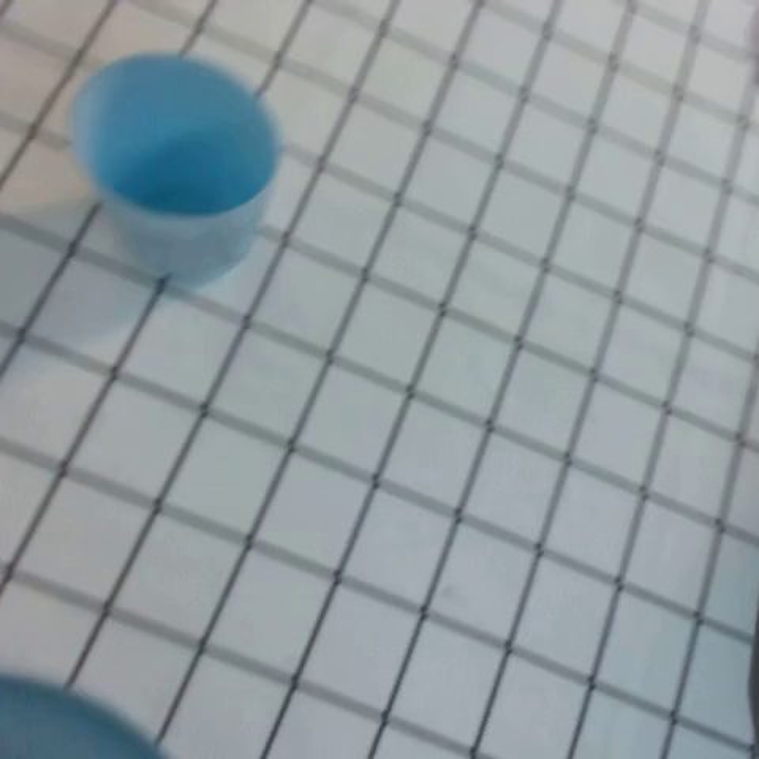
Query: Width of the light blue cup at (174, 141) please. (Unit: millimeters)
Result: 74 mm
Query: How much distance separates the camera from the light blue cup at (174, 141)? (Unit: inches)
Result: 16.5 in
